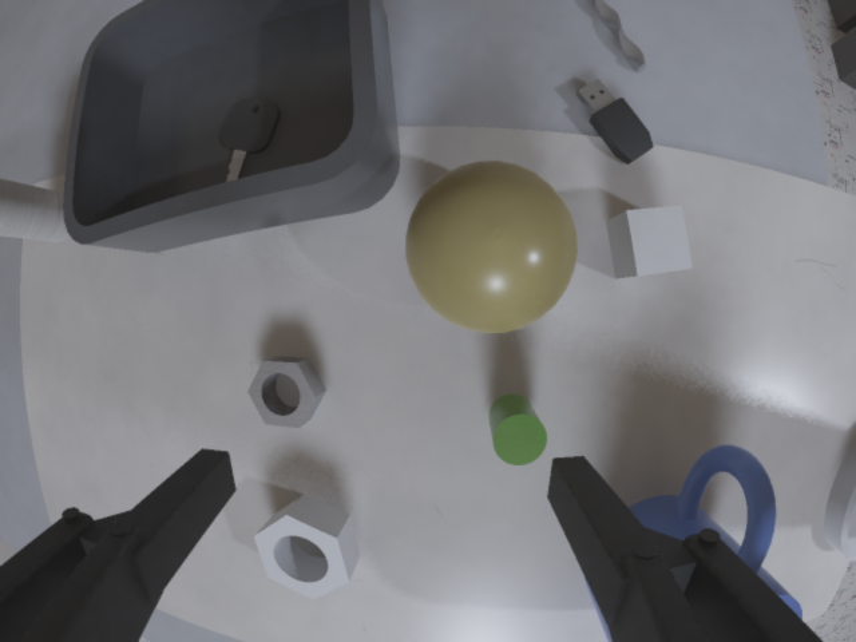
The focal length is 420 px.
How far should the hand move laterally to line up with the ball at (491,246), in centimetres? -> Looks like 3cm to the right.
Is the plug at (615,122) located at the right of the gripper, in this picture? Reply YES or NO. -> YES
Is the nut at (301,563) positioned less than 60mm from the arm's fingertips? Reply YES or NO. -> NO
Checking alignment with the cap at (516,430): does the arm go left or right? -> I'd say right.
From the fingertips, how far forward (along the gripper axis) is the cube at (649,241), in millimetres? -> The cube at (649,241) is 34mm ahead.
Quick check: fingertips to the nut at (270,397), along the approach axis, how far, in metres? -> 0.06m or so.
